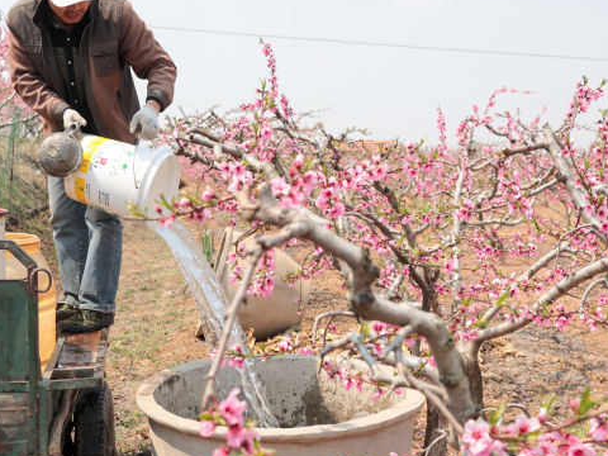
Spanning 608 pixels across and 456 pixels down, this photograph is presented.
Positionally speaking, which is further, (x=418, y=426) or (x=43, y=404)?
(x=418, y=426)

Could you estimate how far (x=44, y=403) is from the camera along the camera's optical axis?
2264 mm

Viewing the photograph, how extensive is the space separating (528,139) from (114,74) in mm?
2029

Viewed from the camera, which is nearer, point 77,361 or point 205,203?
point 205,203

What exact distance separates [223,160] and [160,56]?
1698mm

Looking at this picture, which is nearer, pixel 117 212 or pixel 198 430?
pixel 198 430

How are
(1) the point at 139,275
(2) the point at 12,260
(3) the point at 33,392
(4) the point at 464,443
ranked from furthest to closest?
(1) the point at 139,275 > (2) the point at 12,260 > (3) the point at 33,392 > (4) the point at 464,443

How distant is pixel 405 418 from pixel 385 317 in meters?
1.44

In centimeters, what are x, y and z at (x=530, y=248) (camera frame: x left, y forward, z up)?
(-130, 411, -12)

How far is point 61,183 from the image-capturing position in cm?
344

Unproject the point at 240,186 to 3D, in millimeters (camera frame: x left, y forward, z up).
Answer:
(148, 1580, 95)

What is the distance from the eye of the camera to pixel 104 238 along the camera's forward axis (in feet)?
10.9

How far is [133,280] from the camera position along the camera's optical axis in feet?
32.0

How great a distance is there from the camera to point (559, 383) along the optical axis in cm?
555

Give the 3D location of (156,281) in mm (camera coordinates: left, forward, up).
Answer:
(2078, 9545, -757)

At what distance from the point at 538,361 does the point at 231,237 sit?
292cm

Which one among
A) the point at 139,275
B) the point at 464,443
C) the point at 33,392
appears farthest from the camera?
the point at 139,275

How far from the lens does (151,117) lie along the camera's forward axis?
3209 millimetres

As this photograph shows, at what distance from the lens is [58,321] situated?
3.16m

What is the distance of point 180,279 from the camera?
9.46 m

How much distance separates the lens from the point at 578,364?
237 inches

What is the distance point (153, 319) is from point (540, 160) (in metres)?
9.95

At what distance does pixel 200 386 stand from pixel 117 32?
1.78m
